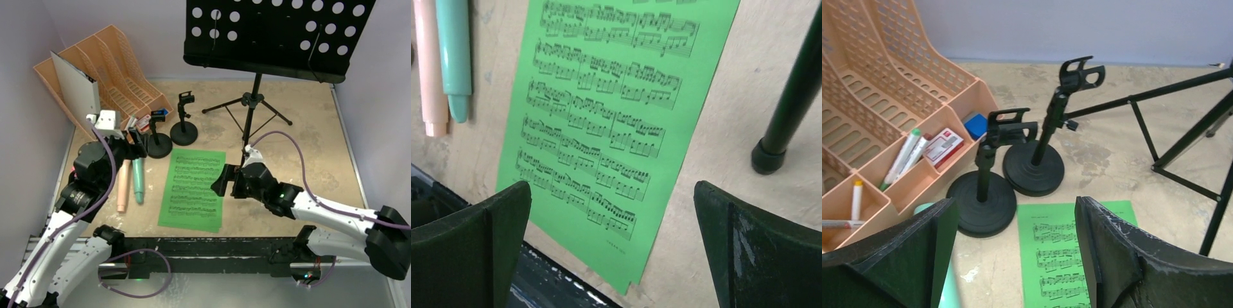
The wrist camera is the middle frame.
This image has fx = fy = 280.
* **the pink microphone at [428, 64] forward separation from the fingertips along the gripper's axis (mm):** 236
* **the teal microphone at [454, 51] forward separation from the fingertips along the gripper's axis (mm):** 226
* **the pink microphone at [428, 64] lateral offset from jaws (mm):** left: 241
* **the teal microphone at [454, 51] sideways distance from gripper (mm):** left: 192
